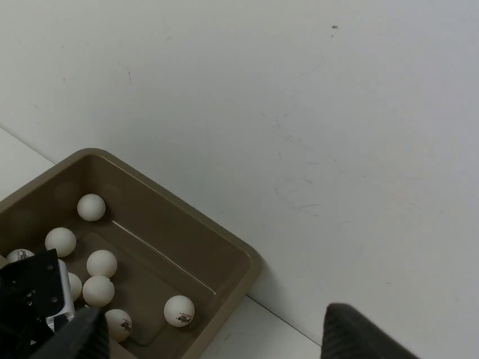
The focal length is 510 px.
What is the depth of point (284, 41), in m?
0.480
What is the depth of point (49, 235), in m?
0.686
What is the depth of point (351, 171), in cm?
52.1
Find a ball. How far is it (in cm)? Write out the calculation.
Pixel: (90, 205)
Edge pixels: (77, 207), (105, 207)
Span in pixels = 105 - 77 = 28 px
Physical span: about 4.1 cm
Distance from the camera = focal length * physical span / span in pixels = 510 * 4.1 / 28 = 74.7 cm
